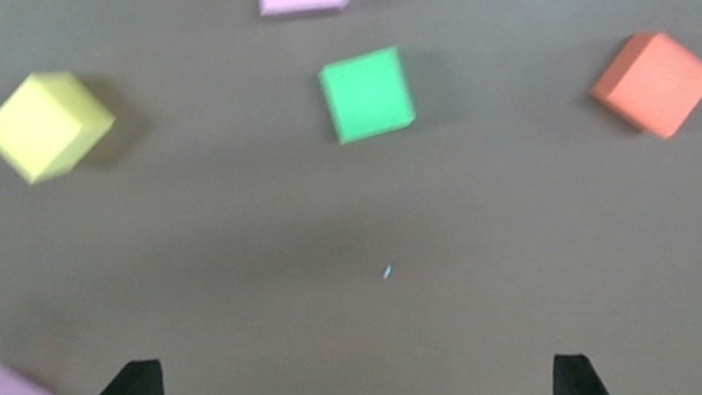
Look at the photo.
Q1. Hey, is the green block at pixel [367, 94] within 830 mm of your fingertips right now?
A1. Yes.

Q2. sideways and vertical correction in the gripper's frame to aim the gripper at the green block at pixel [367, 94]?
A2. 14 mm left and 44 mm up.

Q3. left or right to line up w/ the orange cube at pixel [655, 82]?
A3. Right.

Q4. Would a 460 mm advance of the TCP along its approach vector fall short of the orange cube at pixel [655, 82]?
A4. No.

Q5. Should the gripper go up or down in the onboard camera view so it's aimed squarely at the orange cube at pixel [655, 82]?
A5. Up.

